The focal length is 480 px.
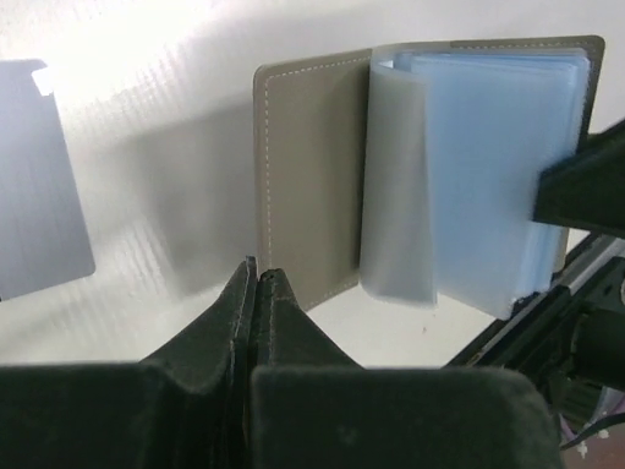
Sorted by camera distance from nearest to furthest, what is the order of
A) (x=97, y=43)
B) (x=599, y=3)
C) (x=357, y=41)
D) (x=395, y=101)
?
(x=395, y=101) < (x=97, y=43) < (x=357, y=41) < (x=599, y=3)

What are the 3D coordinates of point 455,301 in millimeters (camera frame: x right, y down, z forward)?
(97, 46, 334)

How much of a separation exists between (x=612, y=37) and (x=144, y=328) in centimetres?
45.4

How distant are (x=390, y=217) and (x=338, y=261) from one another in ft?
0.09

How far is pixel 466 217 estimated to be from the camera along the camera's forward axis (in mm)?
190

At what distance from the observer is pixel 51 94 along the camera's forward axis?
0.17m

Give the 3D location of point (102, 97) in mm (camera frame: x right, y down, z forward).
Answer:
(-84, -55, 184)

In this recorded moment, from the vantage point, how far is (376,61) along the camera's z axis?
167mm

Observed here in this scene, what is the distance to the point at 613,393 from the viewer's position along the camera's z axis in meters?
0.49

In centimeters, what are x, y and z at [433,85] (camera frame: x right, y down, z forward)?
(4.4, -5.5, 17.6)

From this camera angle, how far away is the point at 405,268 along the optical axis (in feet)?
0.60

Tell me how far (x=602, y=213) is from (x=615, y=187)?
0.034 feet

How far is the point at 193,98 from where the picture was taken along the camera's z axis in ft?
0.68

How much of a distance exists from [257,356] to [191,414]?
0.122 feet

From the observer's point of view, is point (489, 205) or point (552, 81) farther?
point (489, 205)

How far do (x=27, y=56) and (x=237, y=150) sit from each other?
3.64 inches

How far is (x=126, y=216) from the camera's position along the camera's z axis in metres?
0.20

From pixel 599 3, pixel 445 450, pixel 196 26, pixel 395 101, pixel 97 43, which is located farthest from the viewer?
pixel 599 3

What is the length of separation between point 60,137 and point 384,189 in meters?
0.12

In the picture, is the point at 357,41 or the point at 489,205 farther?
the point at 357,41

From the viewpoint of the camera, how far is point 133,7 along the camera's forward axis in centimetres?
18.7

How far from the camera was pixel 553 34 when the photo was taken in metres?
0.37

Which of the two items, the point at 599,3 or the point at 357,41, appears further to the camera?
the point at 599,3
